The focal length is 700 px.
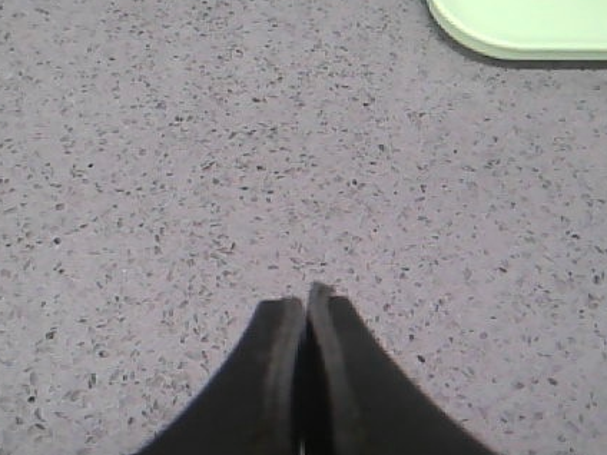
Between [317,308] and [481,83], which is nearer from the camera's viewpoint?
[317,308]

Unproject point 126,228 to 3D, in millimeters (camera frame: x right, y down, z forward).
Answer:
(-60, 0, 238)

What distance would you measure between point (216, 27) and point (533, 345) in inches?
7.03

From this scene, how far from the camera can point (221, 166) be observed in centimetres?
25.7

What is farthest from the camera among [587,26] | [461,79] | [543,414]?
[587,26]

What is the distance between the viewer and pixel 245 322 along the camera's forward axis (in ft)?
0.734

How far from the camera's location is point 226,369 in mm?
93

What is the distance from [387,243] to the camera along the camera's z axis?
0.246 m

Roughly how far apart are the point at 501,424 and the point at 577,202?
95mm

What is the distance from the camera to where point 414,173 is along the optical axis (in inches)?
10.42

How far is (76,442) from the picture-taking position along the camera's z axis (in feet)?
0.657

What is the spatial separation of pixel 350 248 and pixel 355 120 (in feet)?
0.195

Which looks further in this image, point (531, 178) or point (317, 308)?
point (531, 178)

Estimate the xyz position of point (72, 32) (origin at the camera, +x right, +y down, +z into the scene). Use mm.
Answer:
(-95, -80, 286)

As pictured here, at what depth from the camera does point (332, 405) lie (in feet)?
0.274

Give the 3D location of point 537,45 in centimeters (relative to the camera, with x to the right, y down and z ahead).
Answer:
(9.8, -7.7, 29.1)

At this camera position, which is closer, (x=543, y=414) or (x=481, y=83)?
(x=543, y=414)

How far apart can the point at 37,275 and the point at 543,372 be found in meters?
0.163

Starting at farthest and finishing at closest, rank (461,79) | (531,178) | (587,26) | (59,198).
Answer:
1. (587,26)
2. (461,79)
3. (531,178)
4. (59,198)

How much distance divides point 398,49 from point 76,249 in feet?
0.523

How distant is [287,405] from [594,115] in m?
0.250

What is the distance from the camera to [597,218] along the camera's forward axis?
0.263 meters

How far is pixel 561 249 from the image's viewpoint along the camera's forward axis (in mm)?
254
